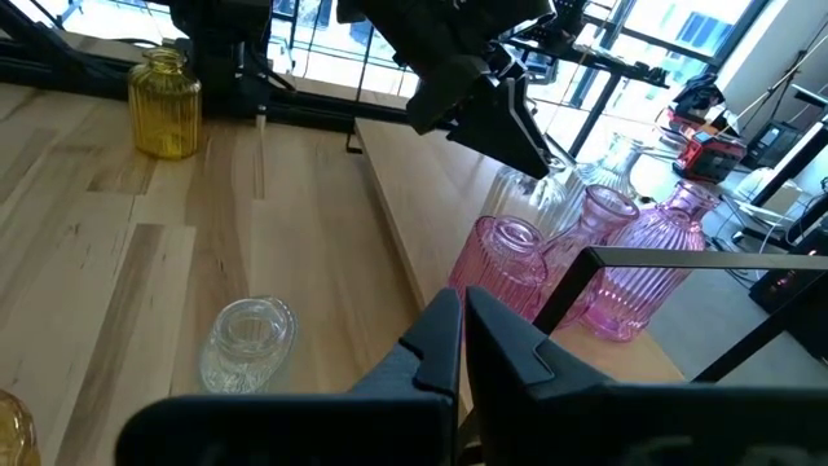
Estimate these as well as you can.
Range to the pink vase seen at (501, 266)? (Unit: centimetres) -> approx. 25.7 cm
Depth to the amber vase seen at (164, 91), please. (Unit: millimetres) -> approx. 384 mm
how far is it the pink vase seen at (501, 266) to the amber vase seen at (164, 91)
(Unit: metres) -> approx. 0.347 m
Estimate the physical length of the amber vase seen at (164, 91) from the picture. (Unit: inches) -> approx. 4.1 in
